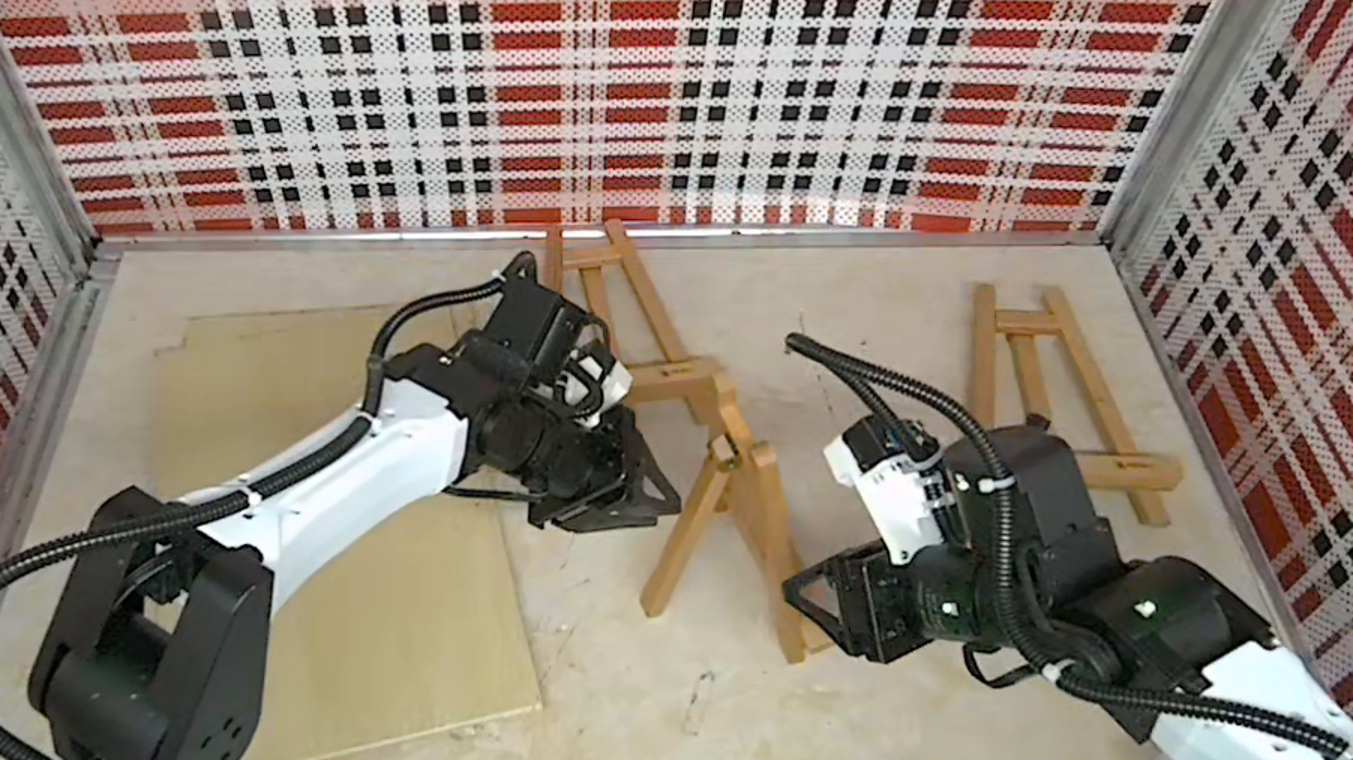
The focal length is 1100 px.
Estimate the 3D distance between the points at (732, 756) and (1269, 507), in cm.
57.6
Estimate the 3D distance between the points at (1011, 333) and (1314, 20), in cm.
37.6
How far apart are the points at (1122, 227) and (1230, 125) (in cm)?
17.0
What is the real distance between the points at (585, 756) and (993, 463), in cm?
44.4
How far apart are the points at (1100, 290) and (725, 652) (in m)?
0.623
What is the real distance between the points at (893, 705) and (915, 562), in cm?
28.1
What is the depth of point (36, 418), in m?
1.128
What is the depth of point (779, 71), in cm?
113.0
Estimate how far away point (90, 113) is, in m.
1.145
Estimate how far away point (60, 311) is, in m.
1.241
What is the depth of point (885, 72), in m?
1.129
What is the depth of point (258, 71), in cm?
111.1
